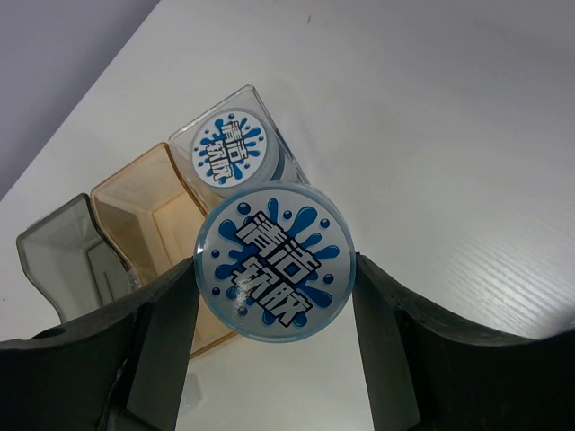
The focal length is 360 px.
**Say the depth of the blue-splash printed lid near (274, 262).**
It's roughly 5.1in from the lens.

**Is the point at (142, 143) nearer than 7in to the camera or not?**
No

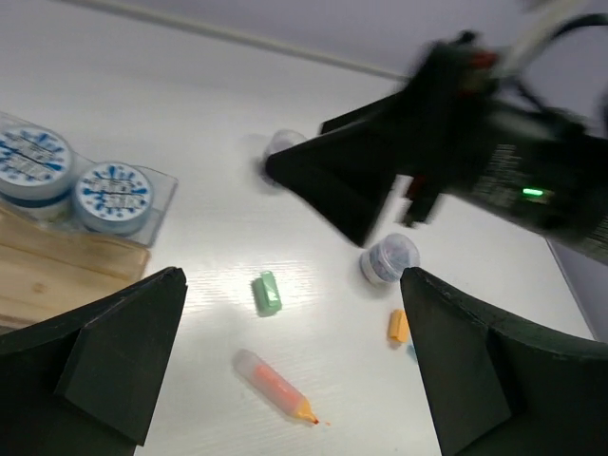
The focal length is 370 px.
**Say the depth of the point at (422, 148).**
It's roughly 6.3in from the lens.

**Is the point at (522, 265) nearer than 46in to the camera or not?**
Yes

